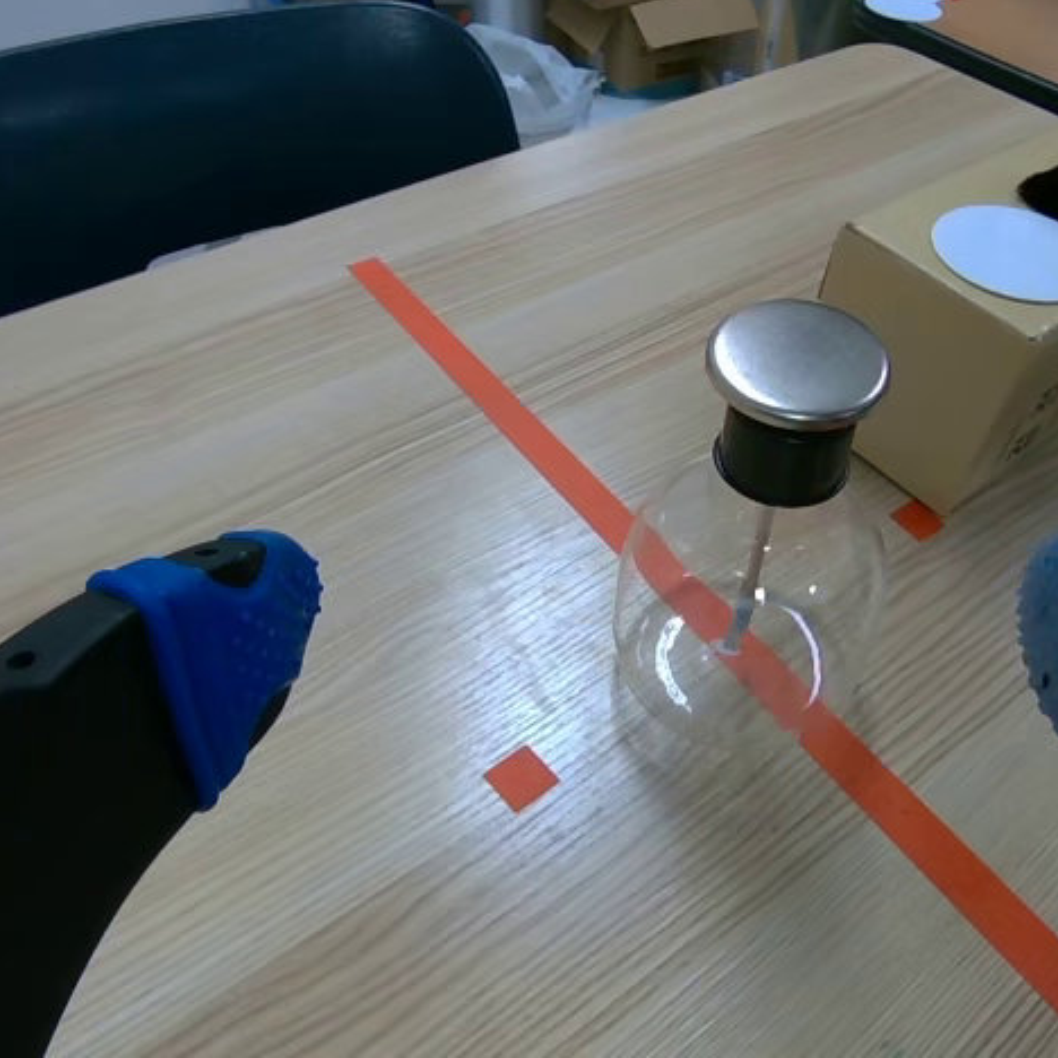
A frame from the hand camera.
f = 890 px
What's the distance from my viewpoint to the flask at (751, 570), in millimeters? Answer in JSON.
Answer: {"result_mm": 268}
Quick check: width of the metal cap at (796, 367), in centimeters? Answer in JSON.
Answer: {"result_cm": 4.7}
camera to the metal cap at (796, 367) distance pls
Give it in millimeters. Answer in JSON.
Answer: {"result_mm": 231}
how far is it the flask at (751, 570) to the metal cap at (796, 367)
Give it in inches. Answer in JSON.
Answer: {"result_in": 2.6}
